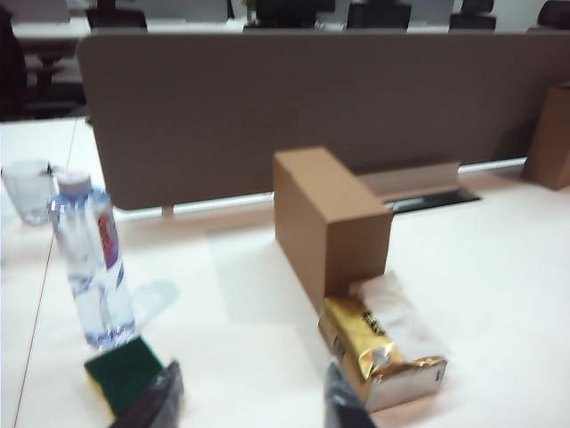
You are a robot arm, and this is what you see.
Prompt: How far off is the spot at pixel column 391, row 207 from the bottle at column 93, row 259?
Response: 0.626 meters.

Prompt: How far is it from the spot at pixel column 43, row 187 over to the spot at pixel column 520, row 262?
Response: 0.881 meters.

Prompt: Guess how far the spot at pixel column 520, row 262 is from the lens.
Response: 0.727 meters.

